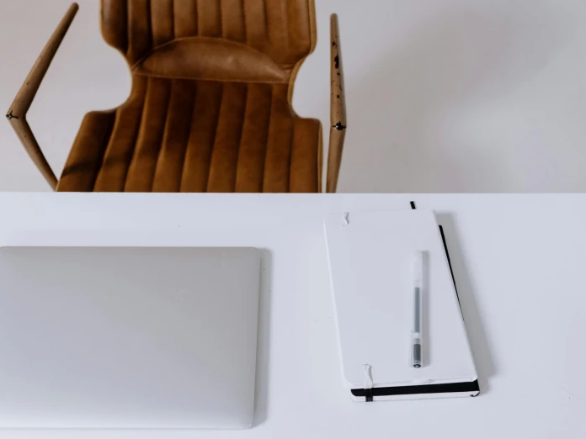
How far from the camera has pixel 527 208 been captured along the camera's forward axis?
32.6 inches

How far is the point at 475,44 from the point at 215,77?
3.81 feet

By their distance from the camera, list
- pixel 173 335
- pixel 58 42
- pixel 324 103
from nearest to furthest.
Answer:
pixel 173 335, pixel 58 42, pixel 324 103

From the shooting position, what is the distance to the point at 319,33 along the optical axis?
2.00m

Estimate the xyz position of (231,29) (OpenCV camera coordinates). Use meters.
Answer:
(-0.15, -0.45, 1.28)

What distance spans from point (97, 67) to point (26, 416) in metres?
1.59

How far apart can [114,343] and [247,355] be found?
0.17m

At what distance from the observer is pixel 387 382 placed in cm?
64

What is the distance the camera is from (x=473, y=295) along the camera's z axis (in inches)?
29.1

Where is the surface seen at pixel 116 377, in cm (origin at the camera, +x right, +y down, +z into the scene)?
(-21, 19, 65)

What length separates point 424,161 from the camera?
1.76m

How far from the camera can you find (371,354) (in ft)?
2.18

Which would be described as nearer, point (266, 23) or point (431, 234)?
point (431, 234)

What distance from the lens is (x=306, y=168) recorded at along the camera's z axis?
3.93ft

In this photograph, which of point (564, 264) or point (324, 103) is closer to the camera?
point (564, 264)

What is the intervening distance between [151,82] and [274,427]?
38.0 inches

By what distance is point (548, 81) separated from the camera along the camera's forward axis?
191 cm

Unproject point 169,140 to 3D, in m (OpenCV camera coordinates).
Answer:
(-0.28, -0.18, 1.23)

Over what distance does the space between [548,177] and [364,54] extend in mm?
789

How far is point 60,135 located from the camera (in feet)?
5.88

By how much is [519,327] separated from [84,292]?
583 millimetres

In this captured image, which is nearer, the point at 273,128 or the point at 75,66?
the point at 273,128

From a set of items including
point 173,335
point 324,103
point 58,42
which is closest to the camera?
point 173,335
